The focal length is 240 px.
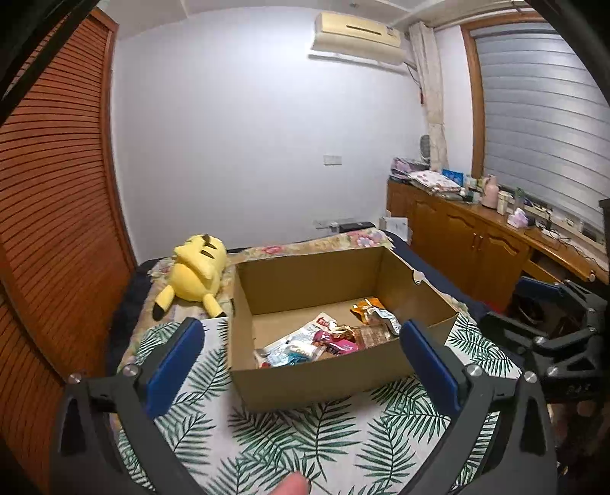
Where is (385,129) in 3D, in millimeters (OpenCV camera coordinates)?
(806, -1209, 1968)

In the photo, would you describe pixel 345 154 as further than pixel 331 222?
No

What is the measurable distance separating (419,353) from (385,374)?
0.244 meters

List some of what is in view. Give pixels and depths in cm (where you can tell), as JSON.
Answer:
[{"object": "yellow plush toy", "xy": [198, 274], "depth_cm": 87.2}, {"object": "open cardboard box", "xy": [305, 385], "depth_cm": 24.9}, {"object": "leaf-patterned cloth", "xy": [286, 438], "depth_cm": 23.8}, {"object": "louvred wooden wardrobe", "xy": [50, 190]}, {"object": "wooden cabinet", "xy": [477, 236], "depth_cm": 123.2}]

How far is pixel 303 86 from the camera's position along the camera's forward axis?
1.645 m

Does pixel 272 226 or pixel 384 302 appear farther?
pixel 272 226

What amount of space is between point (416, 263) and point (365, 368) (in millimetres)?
1057

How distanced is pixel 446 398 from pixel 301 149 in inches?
81.65

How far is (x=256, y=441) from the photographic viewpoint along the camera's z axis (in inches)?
9.08

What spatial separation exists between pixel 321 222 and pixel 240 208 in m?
0.789

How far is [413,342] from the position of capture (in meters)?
0.096

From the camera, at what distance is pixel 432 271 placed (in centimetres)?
109.5

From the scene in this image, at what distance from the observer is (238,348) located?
0.914 feet

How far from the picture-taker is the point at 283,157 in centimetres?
189.8

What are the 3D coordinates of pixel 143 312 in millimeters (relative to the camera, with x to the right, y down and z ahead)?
(-637, 241, 756)

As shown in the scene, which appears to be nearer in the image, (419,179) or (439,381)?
(439,381)

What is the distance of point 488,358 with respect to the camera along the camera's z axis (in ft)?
1.010

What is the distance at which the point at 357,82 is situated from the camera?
67.20 inches
